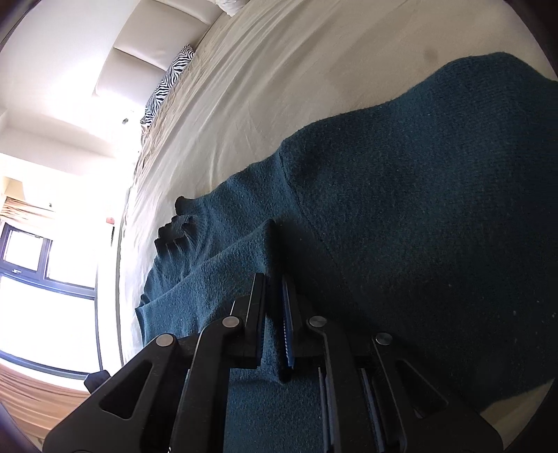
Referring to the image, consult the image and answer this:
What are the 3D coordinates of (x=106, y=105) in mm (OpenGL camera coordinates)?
(-1436, 1013, -1224)

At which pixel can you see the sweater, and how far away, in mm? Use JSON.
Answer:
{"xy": [418, 195], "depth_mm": 79}

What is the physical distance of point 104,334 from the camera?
4.955 feet

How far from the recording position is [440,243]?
0.222 ft

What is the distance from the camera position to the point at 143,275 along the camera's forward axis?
15.89 inches

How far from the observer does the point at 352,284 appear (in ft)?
0.309

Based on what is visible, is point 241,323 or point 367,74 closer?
point 241,323

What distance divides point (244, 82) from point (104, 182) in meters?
2.236

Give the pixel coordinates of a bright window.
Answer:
(42, 278)

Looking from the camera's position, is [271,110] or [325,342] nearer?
[325,342]

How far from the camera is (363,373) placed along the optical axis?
5.6cm

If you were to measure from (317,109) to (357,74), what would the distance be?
4.5 centimetres

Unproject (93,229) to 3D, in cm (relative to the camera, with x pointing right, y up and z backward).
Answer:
(-226.2, -8.2, -202.3)

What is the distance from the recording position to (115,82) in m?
1.048

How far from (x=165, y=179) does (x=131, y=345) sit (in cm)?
48.3

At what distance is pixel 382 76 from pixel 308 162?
0.291ft

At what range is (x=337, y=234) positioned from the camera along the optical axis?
4.15 inches

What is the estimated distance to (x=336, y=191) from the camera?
110 mm

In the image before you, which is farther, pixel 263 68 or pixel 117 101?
pixel 117 101
